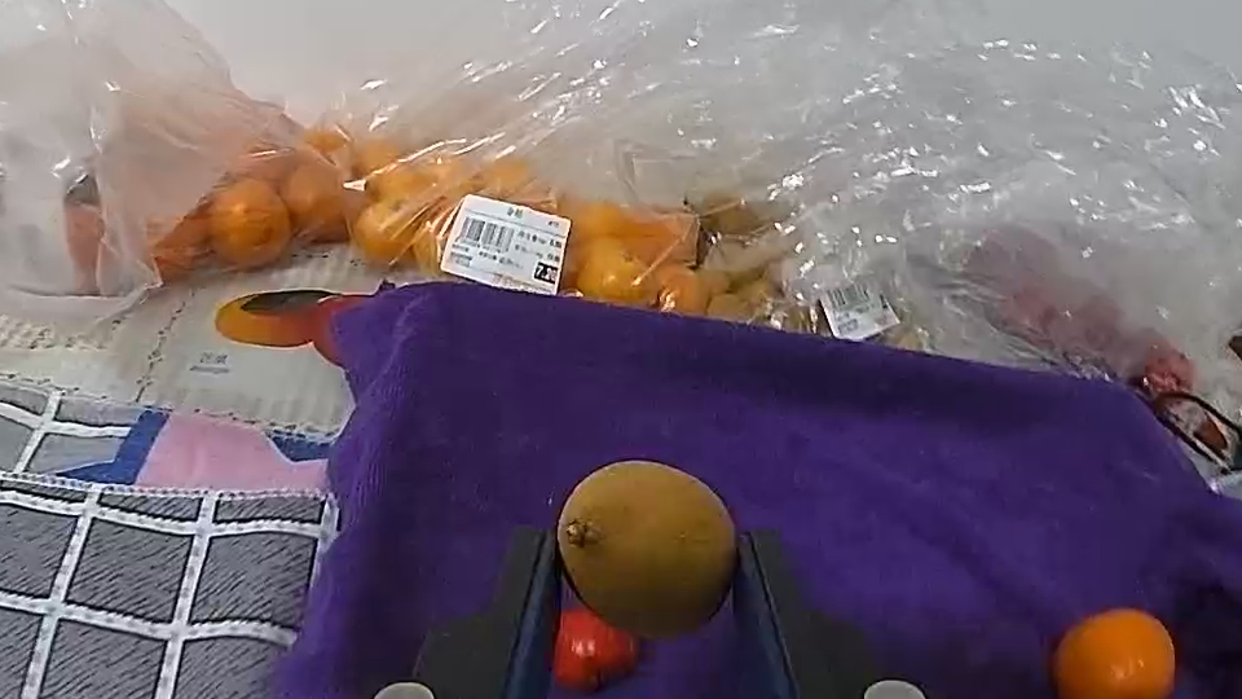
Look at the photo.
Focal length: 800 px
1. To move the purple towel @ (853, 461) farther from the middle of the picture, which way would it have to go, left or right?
Right.
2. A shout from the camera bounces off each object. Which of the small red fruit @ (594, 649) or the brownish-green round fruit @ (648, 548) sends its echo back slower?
The small red fruit.
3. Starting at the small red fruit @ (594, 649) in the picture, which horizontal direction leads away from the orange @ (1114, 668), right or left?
Left.
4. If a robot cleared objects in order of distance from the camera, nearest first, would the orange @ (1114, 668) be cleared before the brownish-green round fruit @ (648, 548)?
No.
